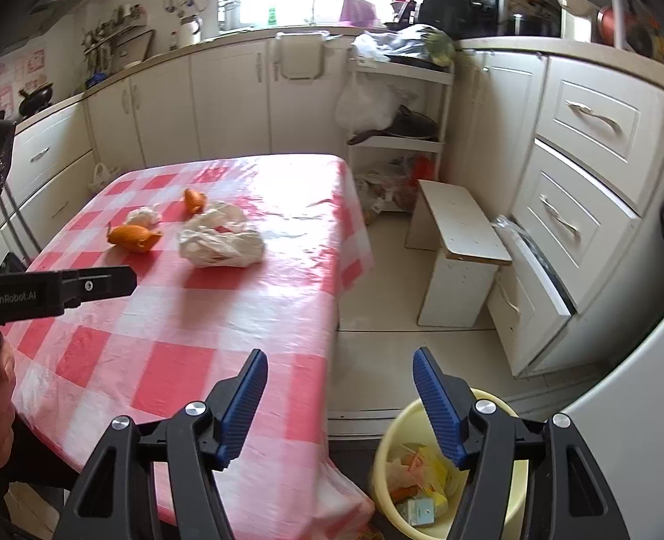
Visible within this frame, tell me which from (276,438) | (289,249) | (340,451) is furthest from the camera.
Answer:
(340,451)

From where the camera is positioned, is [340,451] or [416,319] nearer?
[340,451]

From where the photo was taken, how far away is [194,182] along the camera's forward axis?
383 mm

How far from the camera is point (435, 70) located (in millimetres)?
683

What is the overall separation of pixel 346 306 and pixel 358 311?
0.037 m

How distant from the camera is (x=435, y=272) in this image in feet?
1.930

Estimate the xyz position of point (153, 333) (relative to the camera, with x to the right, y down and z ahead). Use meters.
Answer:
(-0.136, 0.046, 0.174)

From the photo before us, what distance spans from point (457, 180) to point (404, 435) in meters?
0.834

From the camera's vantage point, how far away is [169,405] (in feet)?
0.436

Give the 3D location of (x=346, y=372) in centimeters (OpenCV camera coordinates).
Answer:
(3.3, 23.1, 59.5)

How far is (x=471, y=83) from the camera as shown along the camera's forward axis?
664mm

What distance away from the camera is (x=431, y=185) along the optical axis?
74.9 centimetres

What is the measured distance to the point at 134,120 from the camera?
3.157 feet

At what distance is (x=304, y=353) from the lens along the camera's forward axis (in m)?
0.166

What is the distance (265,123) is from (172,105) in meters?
0.480

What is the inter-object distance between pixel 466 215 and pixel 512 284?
213 mm

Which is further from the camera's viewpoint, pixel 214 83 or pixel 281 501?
pixel 214 83
